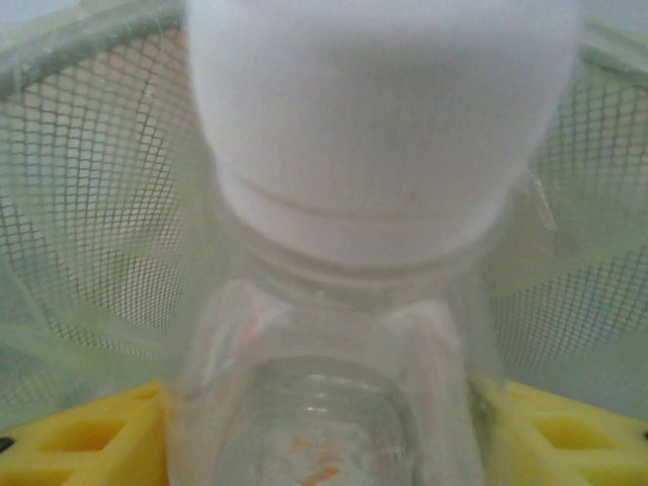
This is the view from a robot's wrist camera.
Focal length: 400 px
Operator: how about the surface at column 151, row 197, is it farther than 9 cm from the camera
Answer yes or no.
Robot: Yes.
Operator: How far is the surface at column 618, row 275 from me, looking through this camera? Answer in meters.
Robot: 0.133 m.
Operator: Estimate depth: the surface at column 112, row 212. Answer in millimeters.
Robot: 132 mm.
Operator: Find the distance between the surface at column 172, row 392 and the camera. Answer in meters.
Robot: 0.080 m.
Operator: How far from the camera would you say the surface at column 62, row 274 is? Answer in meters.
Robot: 0.132 m.
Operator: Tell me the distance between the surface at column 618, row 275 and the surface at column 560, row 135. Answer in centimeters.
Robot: 5.6 cm.
